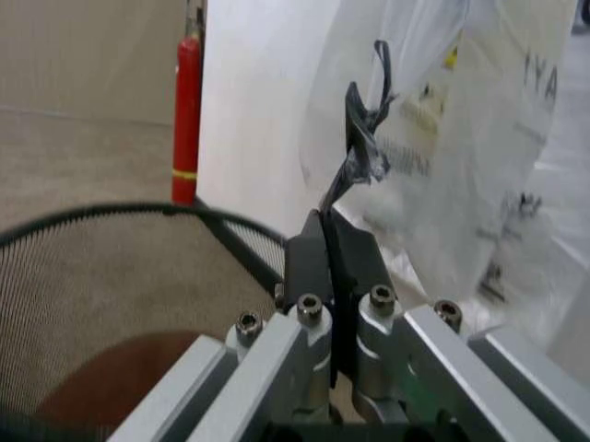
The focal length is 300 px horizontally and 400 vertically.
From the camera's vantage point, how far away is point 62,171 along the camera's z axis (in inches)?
41.64

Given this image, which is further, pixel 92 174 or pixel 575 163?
pixel 92 174

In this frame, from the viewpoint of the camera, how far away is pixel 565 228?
0.284 m

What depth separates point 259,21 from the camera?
704mm

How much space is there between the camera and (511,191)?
31.7cm

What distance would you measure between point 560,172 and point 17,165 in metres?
1.430

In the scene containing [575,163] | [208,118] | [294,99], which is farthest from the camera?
[208,118]

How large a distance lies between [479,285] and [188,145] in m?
0.937

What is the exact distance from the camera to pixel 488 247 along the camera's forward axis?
33.2cm

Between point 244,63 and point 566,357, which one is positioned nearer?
point 566,357

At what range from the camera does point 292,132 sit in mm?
644

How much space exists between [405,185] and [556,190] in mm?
166

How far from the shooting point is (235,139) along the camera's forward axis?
823 millimetres

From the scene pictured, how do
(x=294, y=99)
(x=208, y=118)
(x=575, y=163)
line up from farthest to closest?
(x=208, y=118), (x=294, y=99), (x=575, y=163)

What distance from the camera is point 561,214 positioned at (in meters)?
0.286

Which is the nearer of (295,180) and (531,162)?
(531,162)

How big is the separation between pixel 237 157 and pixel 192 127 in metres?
0.293

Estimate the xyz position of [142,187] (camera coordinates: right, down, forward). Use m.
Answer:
(-0.553, -0.100, 1.096)

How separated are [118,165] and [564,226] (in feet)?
4.439

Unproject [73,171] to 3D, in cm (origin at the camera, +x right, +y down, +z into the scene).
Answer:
(-80.0, -14.1, 107.8)

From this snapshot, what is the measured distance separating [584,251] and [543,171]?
2.59 inches

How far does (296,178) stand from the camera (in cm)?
64.6

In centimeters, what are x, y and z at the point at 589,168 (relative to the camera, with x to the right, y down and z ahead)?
(27.4, -3.8, 27.3)
